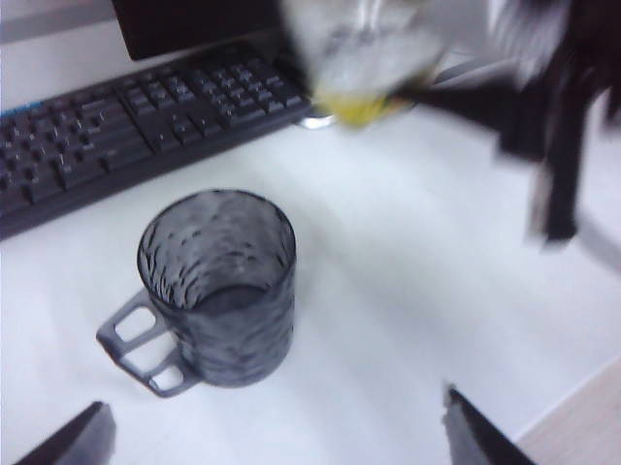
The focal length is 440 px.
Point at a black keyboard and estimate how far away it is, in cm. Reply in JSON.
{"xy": [81, 145], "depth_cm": 37.1}
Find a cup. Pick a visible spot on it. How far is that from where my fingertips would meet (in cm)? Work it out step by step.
Where the fingertips would meet: at (275, 409), depth ≈ 9.5 cm
Cup: at (216, 254), depth ≈ 28.4 cm
Forward = object depth − fingertip depth = 28.4 − 9.5 = 18.9 cm
Right of the fingertips ≈ -5.7 cm
Down from the fingertips ≈ -2.4 cm
Straight-line distance = √(forward² + right² + down²) = √(18.9² + (-5.7)² + (-2.4)²) = 19.9 cm
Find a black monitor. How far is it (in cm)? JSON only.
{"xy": [156, 26], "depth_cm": 34.5}
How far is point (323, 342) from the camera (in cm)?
29.3
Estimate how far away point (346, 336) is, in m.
0.30
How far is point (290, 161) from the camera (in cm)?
40.3
